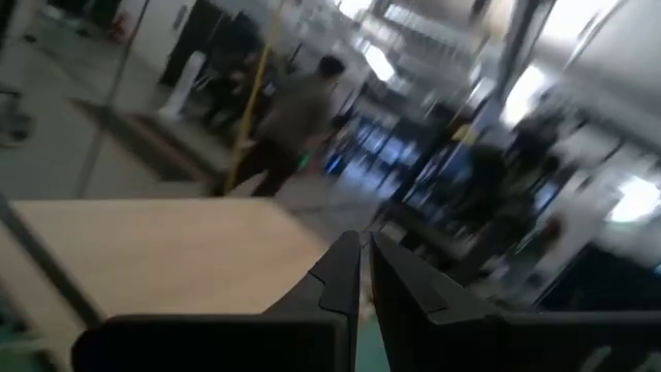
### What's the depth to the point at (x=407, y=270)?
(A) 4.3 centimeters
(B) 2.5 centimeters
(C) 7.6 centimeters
C

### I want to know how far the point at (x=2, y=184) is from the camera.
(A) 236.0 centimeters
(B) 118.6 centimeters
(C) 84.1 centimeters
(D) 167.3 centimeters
D

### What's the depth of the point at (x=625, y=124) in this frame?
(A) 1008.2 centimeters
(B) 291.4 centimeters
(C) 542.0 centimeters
B

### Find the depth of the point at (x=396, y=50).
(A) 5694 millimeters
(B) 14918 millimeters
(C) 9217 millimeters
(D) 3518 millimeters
D

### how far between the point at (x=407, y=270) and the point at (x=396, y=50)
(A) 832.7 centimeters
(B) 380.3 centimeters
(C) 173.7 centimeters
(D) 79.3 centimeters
B

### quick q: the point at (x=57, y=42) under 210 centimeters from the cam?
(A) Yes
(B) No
B

